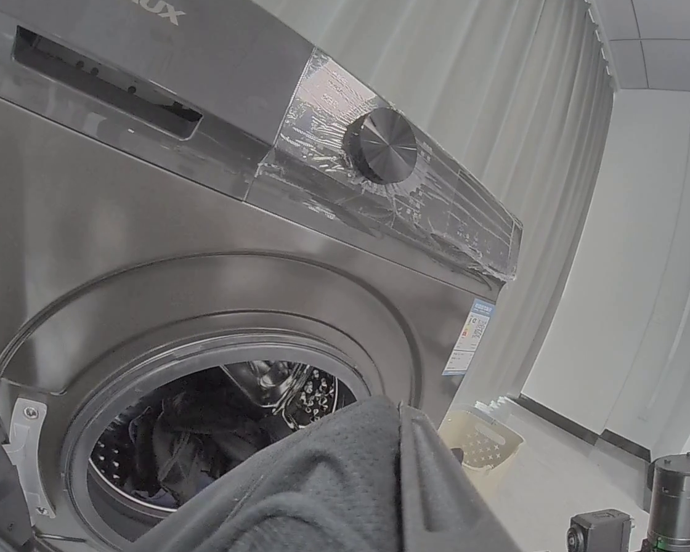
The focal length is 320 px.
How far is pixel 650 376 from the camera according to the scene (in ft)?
5.201

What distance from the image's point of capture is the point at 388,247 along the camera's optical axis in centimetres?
27.3

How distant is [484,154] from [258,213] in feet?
3.764

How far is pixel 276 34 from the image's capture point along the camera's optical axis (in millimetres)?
170

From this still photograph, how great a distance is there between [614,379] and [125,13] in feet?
8.951

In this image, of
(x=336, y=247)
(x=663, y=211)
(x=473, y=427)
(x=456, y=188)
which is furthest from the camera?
(x=663, y=211)

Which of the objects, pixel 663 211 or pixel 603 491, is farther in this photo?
pixel 663 211

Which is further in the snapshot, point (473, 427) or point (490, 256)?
point (473, 427)

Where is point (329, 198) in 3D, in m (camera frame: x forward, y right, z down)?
(0.225, -0.012, -0.055)

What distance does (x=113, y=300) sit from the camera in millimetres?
180

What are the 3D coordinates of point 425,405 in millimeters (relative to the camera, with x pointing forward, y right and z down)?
(398, 102, 172)

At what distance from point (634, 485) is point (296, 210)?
7.524ft

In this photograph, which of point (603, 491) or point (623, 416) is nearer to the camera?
point (603, 491)

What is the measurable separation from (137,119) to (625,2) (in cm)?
268.1

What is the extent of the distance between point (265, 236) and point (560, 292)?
2529 millimetres

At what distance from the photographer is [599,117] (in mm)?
1764

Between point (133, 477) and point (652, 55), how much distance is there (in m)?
3.308

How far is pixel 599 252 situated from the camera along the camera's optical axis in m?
1.933

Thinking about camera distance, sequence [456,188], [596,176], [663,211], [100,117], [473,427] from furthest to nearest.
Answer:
[596,176]
[663,211]
[473,427]
[456,188]
[100,117]

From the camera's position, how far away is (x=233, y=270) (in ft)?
0.708

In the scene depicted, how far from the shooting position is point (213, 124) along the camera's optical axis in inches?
6.57

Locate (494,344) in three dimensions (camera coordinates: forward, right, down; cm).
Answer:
(166.2, 82.5, 39.7)

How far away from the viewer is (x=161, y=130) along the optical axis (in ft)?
0.519
